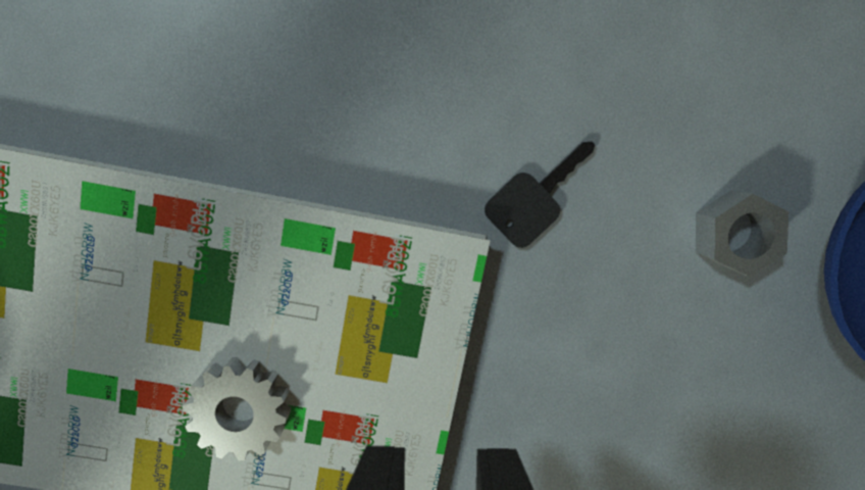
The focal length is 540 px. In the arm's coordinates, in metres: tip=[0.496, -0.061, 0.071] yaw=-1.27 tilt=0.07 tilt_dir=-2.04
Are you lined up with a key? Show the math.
Key: pixel (531, 200)
Going straight down, the gripper lands at: (431, 332)
Gap right in the image ≈ 0.045 m
Gap up in the image ≈ 0.058 m
Image right, in the arm's axes = (cos(yaw), sin(yaw)) = (cos(-1.27), sin(-1.27)) = (0.296, -0.955)
Image up, in the arm's axes = (-sin(yaw), cos(yaw)) = (0.955, 0.296)
Move = gap right · image right + gap up · image up = 0.045 · (0.296, -0.955) + 0.058 · (0.955, 0.296) = (0.069, -0.026) m
Goal = tip + move = (0.496, -0.061) + (0.069, -0.026) = (0.565, -0.087) m
Distance to move = √(0.069² + (-0.026)²) = 0.074 m
Lined up (within 0.02 m)? 0.074 ≥ 0.02, so no
